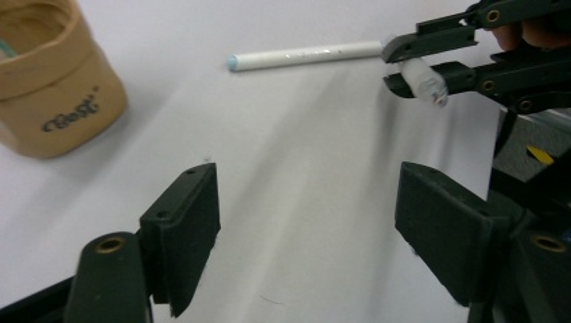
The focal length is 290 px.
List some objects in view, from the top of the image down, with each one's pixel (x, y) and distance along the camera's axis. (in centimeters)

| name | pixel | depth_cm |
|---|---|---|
| white marker pen | [241, 62] | 24.3 |
| tan fabric basket | [59, 90] | 16.4 |

